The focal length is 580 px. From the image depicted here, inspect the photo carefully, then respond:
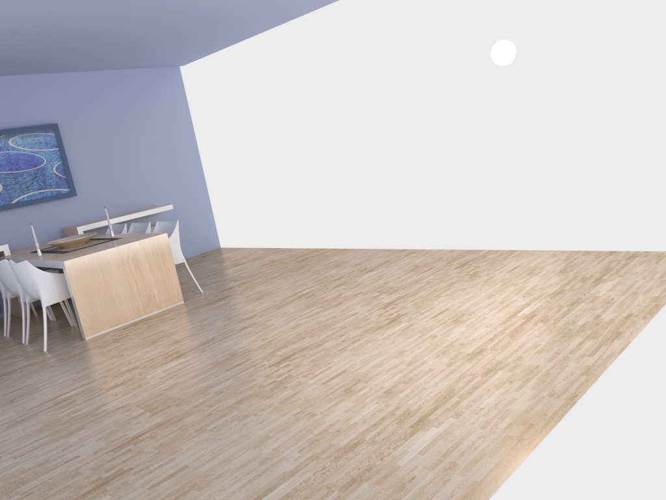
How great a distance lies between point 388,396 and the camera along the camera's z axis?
9.65ft

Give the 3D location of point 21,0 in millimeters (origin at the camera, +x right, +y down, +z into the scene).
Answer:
(-2276, -1815, 4208)

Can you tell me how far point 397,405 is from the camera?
283cm

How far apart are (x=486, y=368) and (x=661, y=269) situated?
1885 millimetres

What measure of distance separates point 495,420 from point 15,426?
9.15 ft

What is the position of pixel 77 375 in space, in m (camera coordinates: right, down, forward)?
(-1.85, 0.91, 4.17)

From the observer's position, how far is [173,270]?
565cm

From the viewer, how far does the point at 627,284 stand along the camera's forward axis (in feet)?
12.8

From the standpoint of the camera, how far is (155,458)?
9.06 ft

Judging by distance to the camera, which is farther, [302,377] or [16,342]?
[16,342]

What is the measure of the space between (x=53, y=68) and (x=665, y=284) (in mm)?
6686

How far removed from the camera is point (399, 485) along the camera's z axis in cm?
221

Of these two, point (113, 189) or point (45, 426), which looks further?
point (113, 189)

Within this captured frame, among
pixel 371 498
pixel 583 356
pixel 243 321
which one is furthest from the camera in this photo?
pixel 243 321

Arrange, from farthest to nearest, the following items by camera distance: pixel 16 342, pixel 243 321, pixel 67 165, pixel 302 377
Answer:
1. pixel 67 165
2. pixel 16 342
3. pixel 243 321
4. pixel 302 377

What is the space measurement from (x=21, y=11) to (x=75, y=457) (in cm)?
345

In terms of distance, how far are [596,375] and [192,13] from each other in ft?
15.5

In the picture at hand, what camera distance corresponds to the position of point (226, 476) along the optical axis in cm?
249

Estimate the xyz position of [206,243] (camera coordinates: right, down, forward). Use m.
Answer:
(-1.89, -0.10, 8.62)

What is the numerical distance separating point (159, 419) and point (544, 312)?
2.42m

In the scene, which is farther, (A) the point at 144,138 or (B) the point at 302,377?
(A) the point at 144,138

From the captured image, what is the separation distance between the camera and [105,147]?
754cm

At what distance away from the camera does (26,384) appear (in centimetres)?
419
